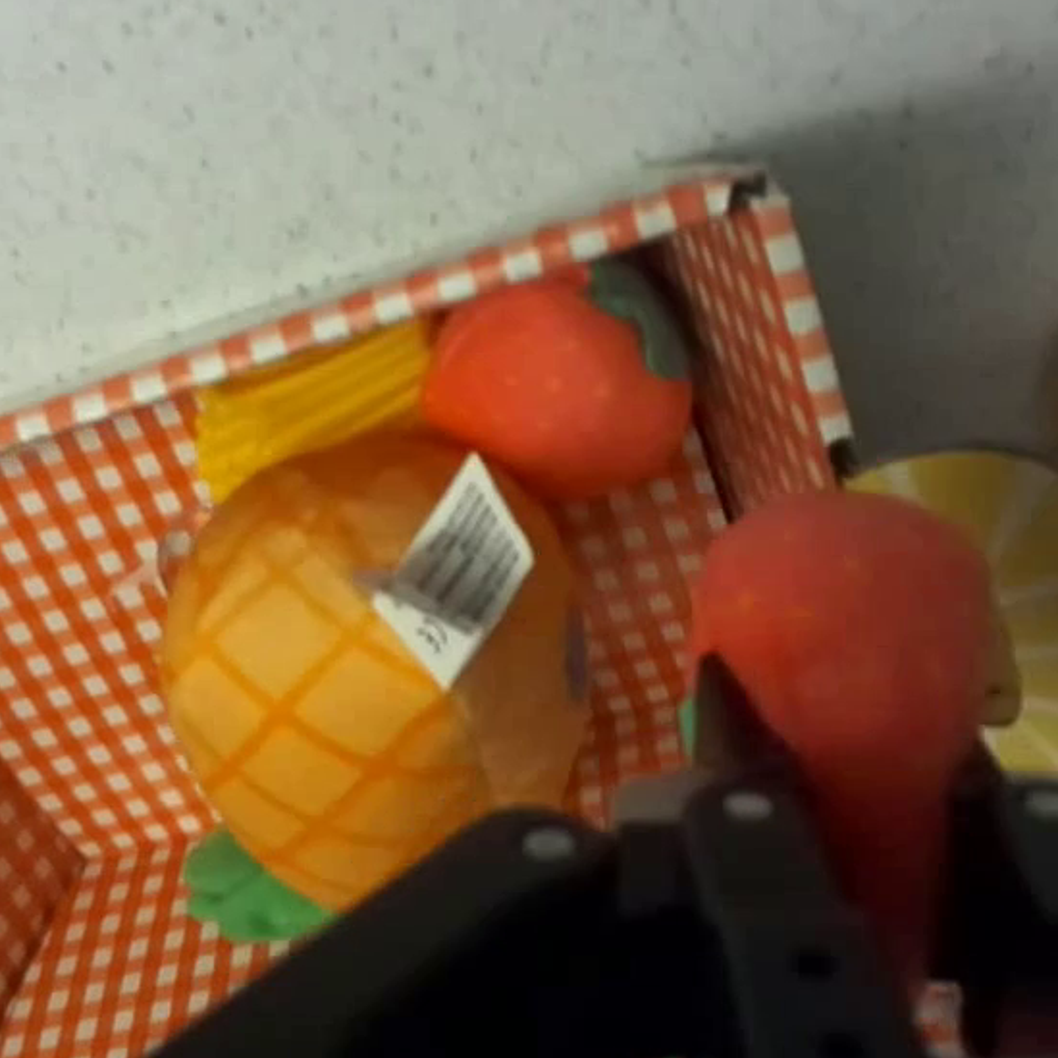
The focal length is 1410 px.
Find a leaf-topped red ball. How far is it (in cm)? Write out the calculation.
Position in the image: (559, 384)
Edges: (433, 426), (685, 353)
Size in the image = sqrt((685 - 433)^2 + (426 - 353)^2) = 262 px
True size ≈ 5.2 cm
Depth = focal length * true size / size in the image = 1410 * 5.2 / 262 = 28.0 cm
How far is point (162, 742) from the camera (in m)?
0.38
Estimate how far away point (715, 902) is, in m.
0.11
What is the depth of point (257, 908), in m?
0.33
